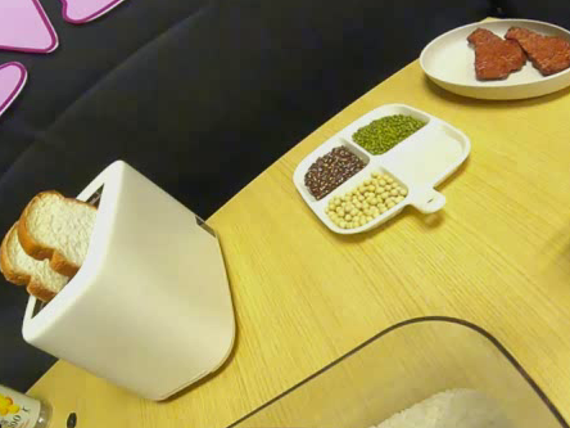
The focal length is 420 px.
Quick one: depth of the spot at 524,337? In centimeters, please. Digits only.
21.2

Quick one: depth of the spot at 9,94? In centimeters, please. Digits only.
45.1

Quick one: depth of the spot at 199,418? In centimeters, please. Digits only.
30.9

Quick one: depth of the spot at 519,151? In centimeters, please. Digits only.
31.8

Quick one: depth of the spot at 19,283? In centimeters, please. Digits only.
28.1

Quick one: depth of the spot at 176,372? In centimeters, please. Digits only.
32.1

